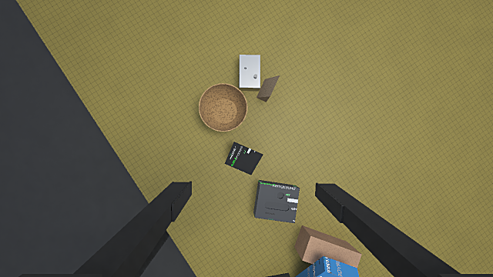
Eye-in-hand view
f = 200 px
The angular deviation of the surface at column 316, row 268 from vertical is 0°.
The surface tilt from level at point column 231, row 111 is 0°.
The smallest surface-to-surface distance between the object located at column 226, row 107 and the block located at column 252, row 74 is 1.2 centimetres.
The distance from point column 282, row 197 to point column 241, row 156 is 11.9 centimetres.
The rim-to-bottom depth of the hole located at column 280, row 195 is 0.4 centimetres.
